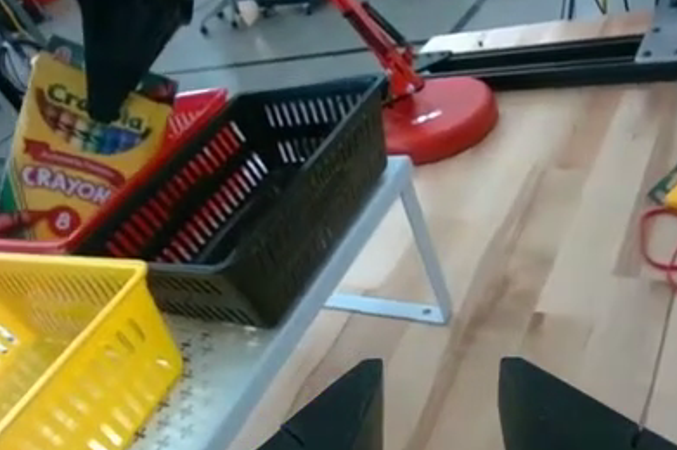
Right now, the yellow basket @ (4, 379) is 291 mm from the gripper tips.
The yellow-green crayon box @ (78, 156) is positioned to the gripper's left.
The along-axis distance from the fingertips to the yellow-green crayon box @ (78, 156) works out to 218 mm.
